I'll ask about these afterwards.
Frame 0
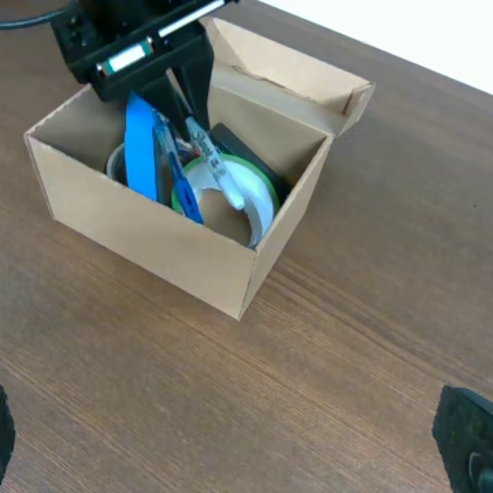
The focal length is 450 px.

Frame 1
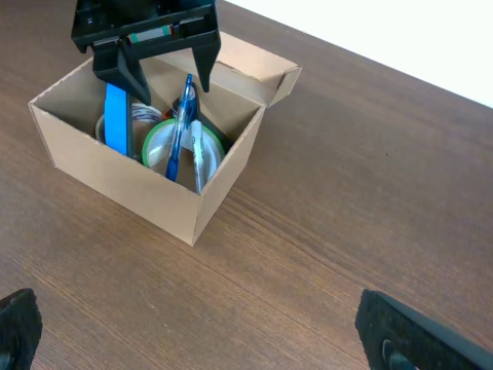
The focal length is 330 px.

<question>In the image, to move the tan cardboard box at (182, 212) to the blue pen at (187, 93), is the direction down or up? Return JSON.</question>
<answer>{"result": "up"}</answer>
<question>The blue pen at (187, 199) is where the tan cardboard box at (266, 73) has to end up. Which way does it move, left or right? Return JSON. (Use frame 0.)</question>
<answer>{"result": "left"}</answer>
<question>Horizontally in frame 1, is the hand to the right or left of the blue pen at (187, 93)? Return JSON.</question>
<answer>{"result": "right"}</answer>
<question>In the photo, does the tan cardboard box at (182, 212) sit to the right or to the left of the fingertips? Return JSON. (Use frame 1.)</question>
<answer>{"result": "left"}</answer>
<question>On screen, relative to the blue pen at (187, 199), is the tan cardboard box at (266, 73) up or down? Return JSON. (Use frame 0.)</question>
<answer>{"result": "up"}</answer>
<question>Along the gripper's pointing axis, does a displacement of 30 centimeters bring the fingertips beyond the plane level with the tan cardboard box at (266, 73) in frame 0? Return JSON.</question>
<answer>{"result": false}</answer>
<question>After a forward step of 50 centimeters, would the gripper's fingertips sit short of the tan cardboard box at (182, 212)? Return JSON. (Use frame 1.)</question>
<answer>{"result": false}</answer>
